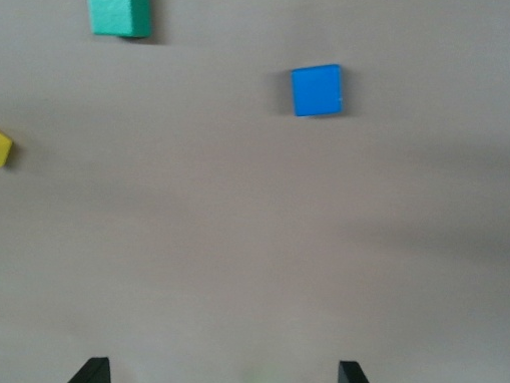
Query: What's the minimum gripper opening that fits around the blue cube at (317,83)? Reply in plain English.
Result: That'd be about 5.1cm.
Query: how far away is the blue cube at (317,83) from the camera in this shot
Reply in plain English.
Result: Close to 41.6cm.
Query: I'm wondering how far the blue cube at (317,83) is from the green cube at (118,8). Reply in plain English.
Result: It comes to 23.0cm.
